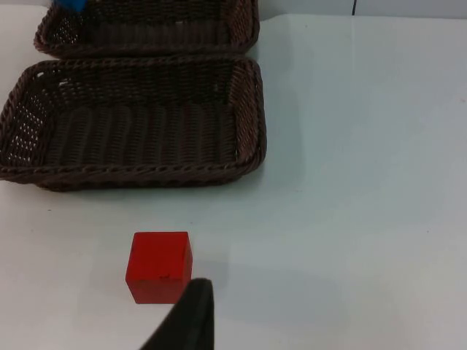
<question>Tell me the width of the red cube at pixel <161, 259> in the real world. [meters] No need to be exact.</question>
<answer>around 0.06 m</answer>
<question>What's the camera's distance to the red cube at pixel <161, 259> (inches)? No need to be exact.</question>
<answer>around 15 in</answer>
